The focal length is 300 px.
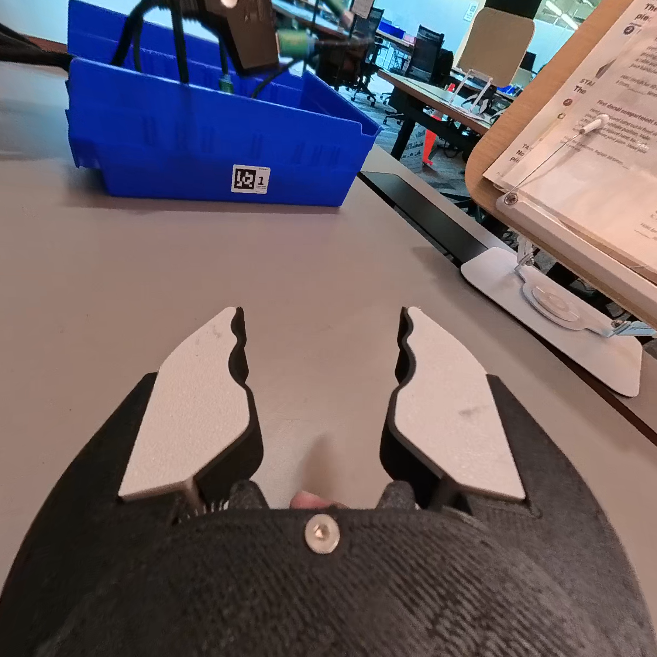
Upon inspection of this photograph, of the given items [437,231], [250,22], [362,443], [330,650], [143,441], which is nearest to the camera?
[330,650]

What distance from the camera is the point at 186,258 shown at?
25.2 centimetres

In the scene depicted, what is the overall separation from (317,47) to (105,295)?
11.63 inches

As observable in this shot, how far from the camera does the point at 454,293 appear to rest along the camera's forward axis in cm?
35.2

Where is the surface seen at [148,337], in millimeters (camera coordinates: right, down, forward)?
(-120, 6, 194)

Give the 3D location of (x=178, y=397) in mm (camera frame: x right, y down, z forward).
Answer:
(-41, 19, 79)

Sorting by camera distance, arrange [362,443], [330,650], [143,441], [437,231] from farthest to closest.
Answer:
[437,231] → [362,443] → [143,441] → [330,650]

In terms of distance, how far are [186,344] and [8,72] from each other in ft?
1.827

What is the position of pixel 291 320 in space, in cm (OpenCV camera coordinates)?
(-3.1, -0.6, 24.4)

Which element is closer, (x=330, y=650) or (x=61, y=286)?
(x=330, y=650)

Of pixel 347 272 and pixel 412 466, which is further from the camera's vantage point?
pixel 347 272

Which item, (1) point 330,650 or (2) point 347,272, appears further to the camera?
(2) point 347,272

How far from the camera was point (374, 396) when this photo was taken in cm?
22.0

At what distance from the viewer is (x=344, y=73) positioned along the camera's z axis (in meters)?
3.076

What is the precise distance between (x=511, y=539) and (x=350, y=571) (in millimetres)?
30

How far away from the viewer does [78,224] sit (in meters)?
0.239

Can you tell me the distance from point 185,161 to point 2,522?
0.284 metres

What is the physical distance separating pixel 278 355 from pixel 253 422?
0.144 m

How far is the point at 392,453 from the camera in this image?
74 mm

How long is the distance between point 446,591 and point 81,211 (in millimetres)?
337

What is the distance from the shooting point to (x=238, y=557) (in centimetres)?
4.7

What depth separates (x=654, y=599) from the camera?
185mm

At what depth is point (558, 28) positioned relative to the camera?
4716 millimetres
